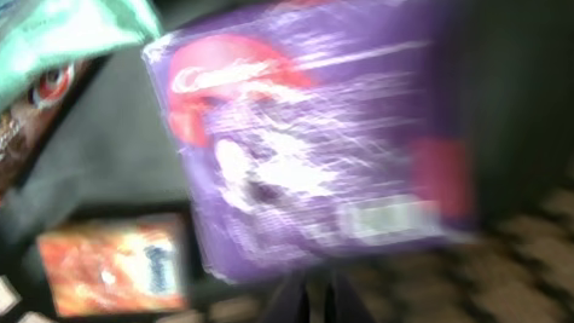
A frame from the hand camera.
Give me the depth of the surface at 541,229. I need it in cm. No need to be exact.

21 cm

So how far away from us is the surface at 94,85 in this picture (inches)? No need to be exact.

9 in

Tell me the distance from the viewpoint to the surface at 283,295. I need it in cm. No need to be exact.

8 cm

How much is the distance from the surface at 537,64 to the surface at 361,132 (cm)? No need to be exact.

12 cm

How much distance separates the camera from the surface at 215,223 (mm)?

184 mm

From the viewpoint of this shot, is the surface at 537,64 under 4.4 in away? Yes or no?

No

